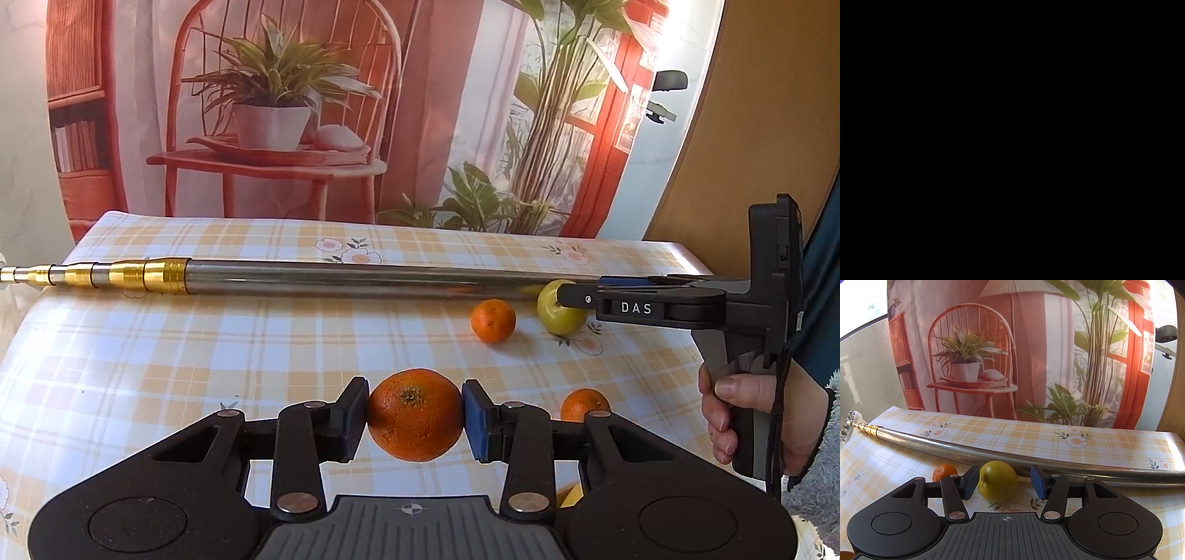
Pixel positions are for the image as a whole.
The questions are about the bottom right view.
(1) How far is the smooth green apple at (997,481) from where the picture was taken, in inches?
Solution: 6.3 inches
(2) Let me know the depth of the metal pole at (1054,466). I need it in inches.
Solution: 7.3 inches
(3) Looking at this photo, is the spot at pixel (948,339) farther from the camera than the spot at pixel (981,510)?
Solution: yes
(4) What's the depth to the spot at pixel (963,546), in inches?
Solution: 1.7 inches
(5) Please tell me the depth of the spot at pixel (1112,465) as seen from the camera. I need it in inches.
Solution: 8.0 inches
(6) What is the depth value of the spot at pixel (1035,428), in inches?
Solution: 12.0 inches
(7) Compute the depth of the spot at pixel (1065,531) in camera coordinates. I need it in inches.
Solution: 1.9 inches
